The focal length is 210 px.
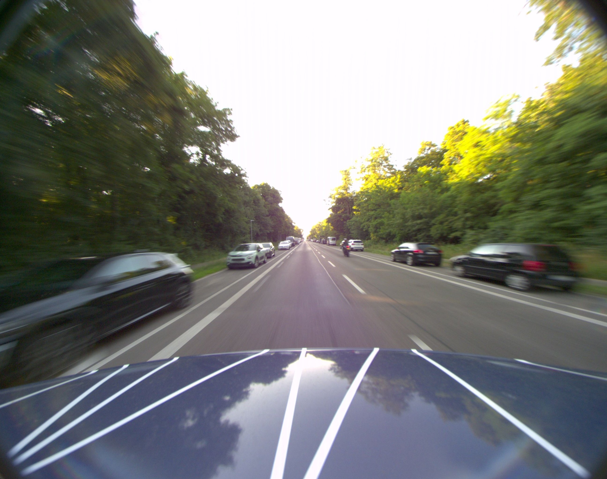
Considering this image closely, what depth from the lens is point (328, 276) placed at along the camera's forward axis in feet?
31.5

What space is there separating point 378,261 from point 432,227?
10.3m

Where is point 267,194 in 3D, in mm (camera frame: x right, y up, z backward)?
(-10461, 13508, -60369)

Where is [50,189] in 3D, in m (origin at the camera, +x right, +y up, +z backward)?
(-6.41, 1.32, -5.38)

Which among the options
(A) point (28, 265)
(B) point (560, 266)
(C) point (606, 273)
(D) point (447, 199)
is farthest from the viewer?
(D) point (447, 199)

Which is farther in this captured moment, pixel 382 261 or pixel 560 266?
pixel 382 261

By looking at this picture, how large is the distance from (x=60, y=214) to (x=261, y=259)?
8.70 m

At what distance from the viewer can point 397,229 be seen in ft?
90.7

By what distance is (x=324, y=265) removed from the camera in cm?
1383

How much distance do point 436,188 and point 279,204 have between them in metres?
52.9

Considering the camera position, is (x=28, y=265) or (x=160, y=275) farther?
(x=28, y=265)

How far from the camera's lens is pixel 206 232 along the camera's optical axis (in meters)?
26.2

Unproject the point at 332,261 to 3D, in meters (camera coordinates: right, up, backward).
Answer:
(2.11, -1.50, -16.30)

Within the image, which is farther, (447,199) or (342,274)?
(447,199)

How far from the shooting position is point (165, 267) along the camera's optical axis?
15.9 feet

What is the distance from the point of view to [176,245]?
54.2 ft

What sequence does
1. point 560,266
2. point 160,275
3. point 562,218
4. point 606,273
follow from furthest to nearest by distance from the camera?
point 562,218 → point 606,273 → point 560,266 → point 160,275

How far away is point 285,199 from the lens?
79.3m

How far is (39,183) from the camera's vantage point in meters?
4.78

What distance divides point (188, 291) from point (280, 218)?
191 ft

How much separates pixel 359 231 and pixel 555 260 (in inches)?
1633

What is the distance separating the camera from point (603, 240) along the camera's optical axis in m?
9.61

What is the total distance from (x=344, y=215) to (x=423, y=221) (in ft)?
133
